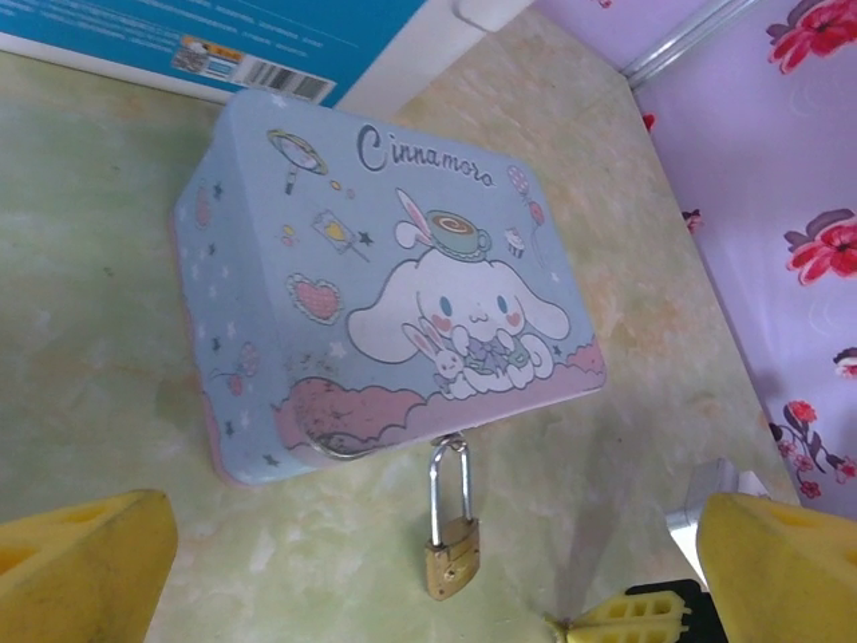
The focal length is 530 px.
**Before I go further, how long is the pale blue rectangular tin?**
18.4 centimeters

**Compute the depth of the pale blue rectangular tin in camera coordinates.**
18.9 centimeters

